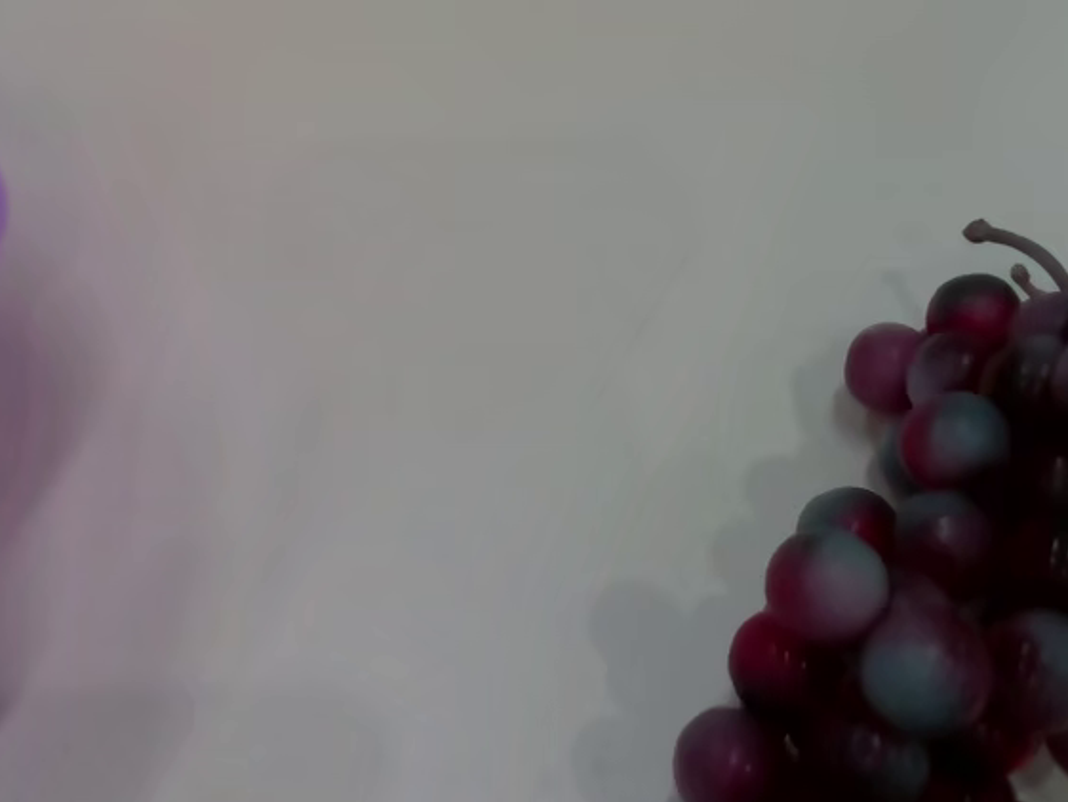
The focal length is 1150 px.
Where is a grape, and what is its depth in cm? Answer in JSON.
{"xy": [958, 631], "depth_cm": 15.7}
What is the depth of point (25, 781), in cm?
19.8
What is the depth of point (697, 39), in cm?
25.8
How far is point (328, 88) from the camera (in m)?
0.25
